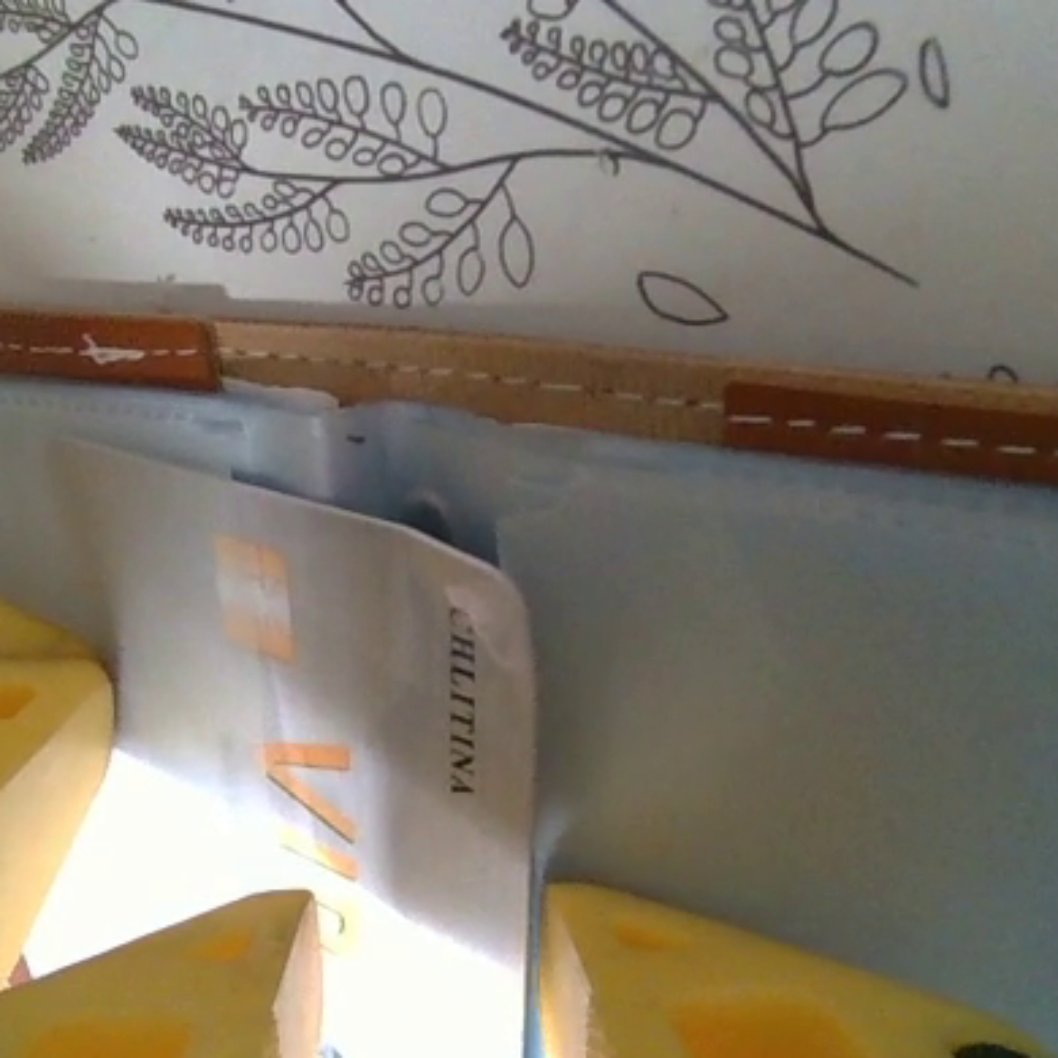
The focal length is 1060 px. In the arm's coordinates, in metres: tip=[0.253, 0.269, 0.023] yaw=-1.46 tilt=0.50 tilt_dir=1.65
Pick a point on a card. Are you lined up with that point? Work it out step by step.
Card: pixel (332, 668)
Going straight down, the gripper lands at: (448, 909)
Gap right in the picture ≈ -0.012 m
Gap up in the picture ≈ 0.022 m
Picture right, in the arm's axes = (cos(yaw), sin(yaw)) = (cos(-1.46), sin(-1.46)) = (0.111, -0.994)
Picture up, in the arm's axes = (-sin(yaw), cos(yaw)) = (0.994, 0.111)
Move = gap right * picture right + gap up * picture up = -0.012 * (0.111, -0.994) + 0.022 * (0.994, 0.111) = (0.021, 0.014) m
New position = tip + move = (0.253, 0.269) + (0.021, 0.014) = (0.274, 0.283) m
Length of the move = sqrt(0.021^2 + 0.014^2) = 0.025 m
Lined up (within 0.02 m)? 0.025 >= 0.02, so no
